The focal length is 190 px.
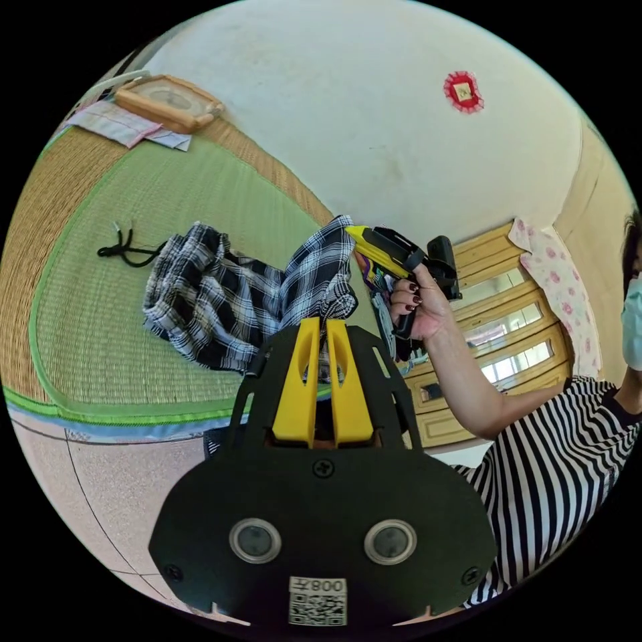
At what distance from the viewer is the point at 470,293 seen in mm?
1734

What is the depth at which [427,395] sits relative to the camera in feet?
6.170

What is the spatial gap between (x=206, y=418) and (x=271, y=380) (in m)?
0.243

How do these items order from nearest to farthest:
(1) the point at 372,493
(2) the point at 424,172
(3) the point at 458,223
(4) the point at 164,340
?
(1) the point at 372,493, (4) the point at 164,340, (2) the point at 424,172, (3) the point at 458,223

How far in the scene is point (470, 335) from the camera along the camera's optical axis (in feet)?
5.605

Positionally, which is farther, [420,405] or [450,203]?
[420,405]

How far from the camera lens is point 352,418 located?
0.220 feet

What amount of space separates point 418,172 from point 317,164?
70.4cm

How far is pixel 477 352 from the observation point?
5.371ft

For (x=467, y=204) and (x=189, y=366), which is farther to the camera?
(x=467, y=204)

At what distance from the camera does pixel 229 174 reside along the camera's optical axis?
438mm

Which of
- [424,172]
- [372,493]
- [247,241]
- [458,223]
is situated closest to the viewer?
[372,493]

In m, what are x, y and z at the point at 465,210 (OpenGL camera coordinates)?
(1.339, 1.101, -1.267)

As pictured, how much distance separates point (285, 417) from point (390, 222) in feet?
5.689

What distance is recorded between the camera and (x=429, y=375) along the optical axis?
187.9 cm

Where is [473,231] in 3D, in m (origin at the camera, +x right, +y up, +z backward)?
(1.699, 1.088, -1.563)

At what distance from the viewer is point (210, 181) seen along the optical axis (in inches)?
14.61

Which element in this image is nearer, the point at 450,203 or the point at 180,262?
the point at 180,262

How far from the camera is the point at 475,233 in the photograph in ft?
5.240

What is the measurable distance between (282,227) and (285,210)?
4.76 inches

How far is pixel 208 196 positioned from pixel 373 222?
4.452 feet

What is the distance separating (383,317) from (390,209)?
34.70 inches

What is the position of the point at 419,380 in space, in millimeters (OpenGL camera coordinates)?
(1097, -594, -1951)
